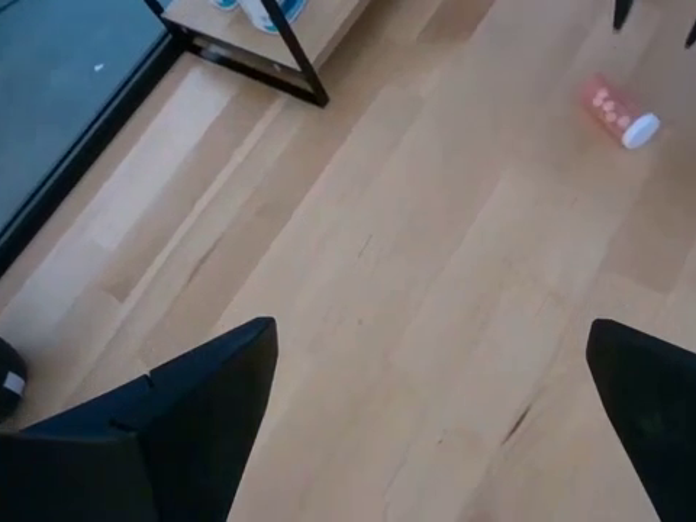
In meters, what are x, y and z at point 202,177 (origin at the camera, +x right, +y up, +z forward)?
(-0.138, 0.079, 0.460)

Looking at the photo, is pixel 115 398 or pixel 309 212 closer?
pixel 115 398

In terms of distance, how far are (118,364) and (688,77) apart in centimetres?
51.9

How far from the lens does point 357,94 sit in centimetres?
43.7

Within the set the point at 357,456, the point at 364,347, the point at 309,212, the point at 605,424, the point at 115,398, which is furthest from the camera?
the point at 309,212

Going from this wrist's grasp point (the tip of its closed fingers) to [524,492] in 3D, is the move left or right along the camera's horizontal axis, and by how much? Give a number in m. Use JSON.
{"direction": "right", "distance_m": 0.091}

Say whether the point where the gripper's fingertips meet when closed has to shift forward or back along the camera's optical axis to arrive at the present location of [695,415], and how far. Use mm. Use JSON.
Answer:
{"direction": "back", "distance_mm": 40}

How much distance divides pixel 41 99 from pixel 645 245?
236.7cm

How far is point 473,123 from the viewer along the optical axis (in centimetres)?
38.8

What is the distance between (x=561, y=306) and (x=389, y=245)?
0.137 m

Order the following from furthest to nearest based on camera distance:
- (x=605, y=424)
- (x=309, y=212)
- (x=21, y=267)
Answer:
(x=21, y=267) → (x=309, y=212) → (x=605, y=424)

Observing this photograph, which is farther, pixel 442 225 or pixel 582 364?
pixel 442 225

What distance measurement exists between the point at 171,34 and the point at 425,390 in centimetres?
45.1

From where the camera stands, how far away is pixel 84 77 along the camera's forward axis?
200.3cm

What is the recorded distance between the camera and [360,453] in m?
0.323

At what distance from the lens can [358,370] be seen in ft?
1.131

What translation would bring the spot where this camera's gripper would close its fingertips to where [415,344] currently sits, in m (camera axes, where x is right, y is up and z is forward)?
(0.030, -0.040, 0.230)

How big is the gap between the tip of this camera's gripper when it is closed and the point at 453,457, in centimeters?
22.9

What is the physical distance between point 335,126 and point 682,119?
281mm

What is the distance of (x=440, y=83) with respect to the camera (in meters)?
0.413

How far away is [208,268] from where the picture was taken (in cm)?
42.0

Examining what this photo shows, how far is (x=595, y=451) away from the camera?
0.277 m

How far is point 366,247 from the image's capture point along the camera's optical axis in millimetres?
379

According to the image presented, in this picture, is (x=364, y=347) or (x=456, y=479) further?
(x=364, y=347)

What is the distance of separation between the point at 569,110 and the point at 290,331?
284mm

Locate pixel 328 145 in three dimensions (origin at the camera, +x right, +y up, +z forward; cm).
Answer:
(-1.7, 10.4, 42.7)

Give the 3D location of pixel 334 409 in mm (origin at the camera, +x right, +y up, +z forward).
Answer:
(-9, -108, 340)
